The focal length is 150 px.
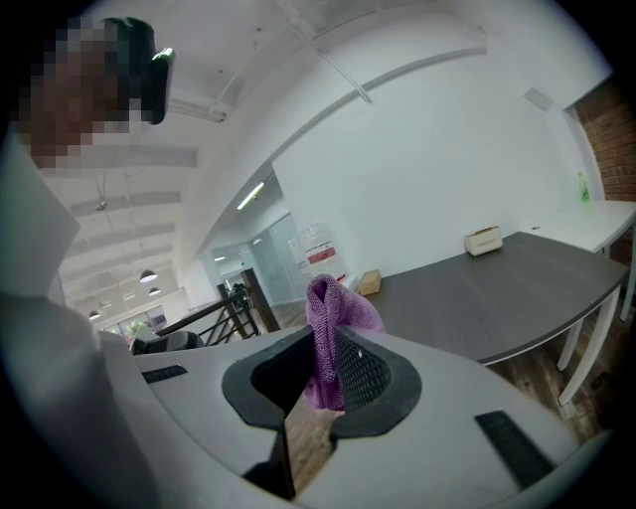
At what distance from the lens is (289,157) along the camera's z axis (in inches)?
47.85

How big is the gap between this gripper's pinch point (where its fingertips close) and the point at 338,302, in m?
0.023

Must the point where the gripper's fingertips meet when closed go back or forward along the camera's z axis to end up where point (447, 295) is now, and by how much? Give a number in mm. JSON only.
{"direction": "forward", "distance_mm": 401}

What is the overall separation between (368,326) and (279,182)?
58.80 inches

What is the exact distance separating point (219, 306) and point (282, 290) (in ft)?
9.415

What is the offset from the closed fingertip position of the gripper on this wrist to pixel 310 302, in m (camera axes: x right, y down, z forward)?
(-0.004, -0.015, 0.003)

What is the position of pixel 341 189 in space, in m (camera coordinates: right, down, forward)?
(0.126, -0.471, 1.067)

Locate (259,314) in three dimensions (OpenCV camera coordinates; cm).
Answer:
(-95.6, 92.2, 201.8)

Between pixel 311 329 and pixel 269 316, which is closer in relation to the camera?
pixel 311 329

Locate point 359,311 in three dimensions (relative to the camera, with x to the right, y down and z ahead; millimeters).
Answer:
(27, 47, 111)

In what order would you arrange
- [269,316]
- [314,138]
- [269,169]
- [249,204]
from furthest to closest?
[249,204] → [269,316] → [269,169] → [314,138]

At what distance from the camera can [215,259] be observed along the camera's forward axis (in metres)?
3.704

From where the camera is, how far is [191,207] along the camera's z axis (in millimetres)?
2418

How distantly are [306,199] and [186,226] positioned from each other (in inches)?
135.37

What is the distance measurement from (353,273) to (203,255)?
13.437 feet

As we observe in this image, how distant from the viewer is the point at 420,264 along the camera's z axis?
915 millimetres

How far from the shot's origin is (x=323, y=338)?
3.82 inches

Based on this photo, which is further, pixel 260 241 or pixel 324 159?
pixel 260 241

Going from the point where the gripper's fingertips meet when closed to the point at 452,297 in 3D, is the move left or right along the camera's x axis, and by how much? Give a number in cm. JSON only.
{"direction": "right", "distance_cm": 51.9}

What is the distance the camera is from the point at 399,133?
30.69 inches

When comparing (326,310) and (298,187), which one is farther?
(298,187)

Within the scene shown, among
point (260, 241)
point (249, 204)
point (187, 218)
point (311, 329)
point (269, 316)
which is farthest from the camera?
point (260, 241)

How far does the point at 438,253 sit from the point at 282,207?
3.369 meters

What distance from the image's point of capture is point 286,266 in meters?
4.041

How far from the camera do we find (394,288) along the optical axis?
81.5cm

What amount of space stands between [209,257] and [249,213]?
5.618ft

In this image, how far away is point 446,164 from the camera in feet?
2.289
